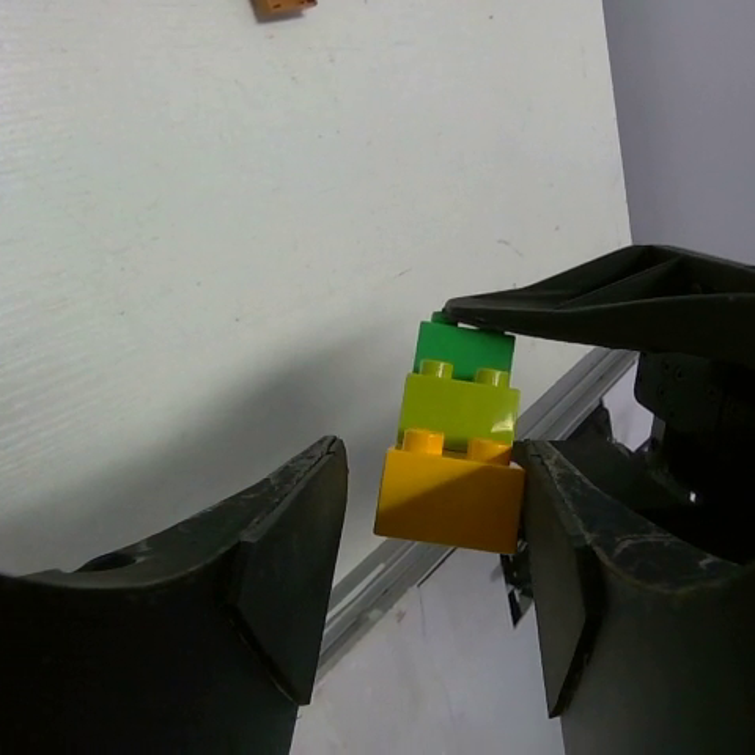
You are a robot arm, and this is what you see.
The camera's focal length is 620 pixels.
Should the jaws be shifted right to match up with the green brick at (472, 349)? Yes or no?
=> yes
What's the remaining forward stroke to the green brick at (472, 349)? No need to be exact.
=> 6 centimeters
